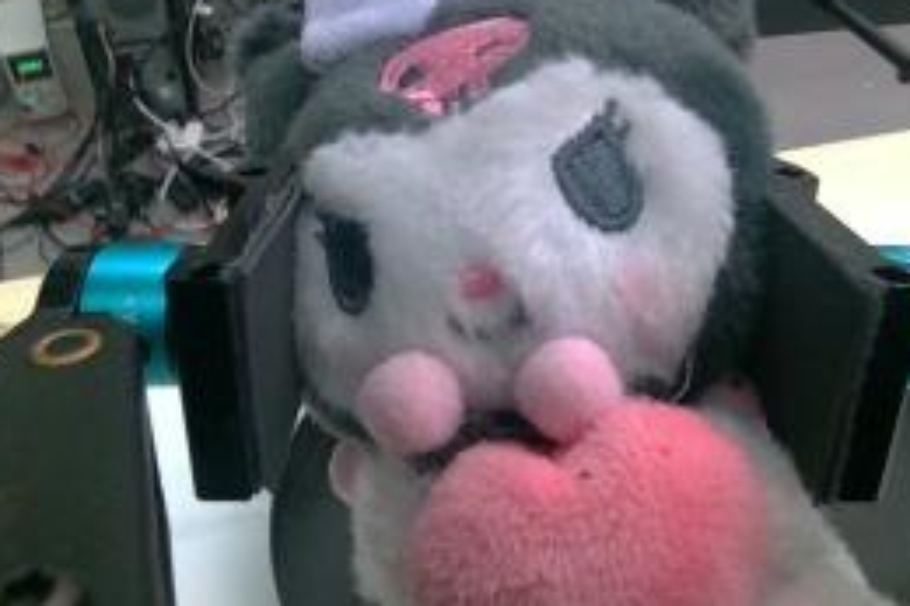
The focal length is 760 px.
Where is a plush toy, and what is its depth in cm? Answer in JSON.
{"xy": [512, 113], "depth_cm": 8.8}
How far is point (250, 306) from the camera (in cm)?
7.8
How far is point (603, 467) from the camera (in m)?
0.072
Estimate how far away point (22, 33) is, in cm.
137.0
